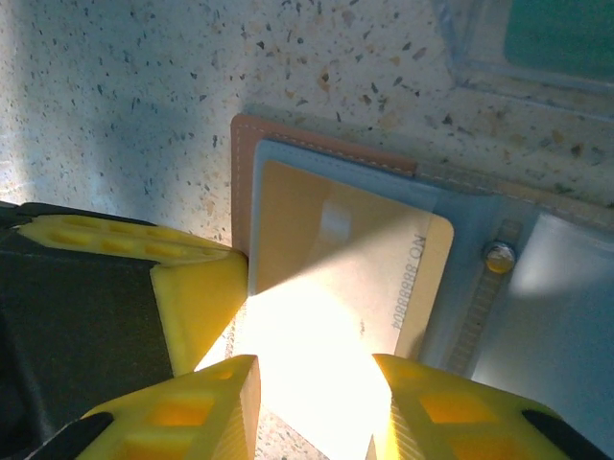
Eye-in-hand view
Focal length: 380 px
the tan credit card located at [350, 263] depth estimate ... 4 inches
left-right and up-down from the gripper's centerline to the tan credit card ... 0 inches right, then 1 inch up
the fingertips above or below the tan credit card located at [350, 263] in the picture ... below
